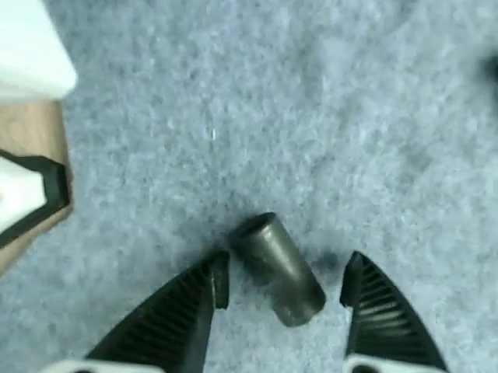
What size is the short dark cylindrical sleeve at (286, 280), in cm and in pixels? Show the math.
Physical size: about 3.7 cm
Edge pixels: (245, 221), (312, 316)
Apparent size = sqrt((312 - 245)^2 + (316 - 221)^2) = 116 px
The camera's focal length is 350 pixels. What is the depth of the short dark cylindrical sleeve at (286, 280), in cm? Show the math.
Depth = focal length * physical size / apparent size = 350 * 3.7 / 116 = 11.2 cm
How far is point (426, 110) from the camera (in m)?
0.123
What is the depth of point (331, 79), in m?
0.118
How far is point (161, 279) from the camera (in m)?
0.122
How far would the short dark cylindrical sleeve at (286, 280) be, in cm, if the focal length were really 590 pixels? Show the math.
Depth = focal length * physical size / apparent size = 590 * 3.7 / 116 = 18.8 cm
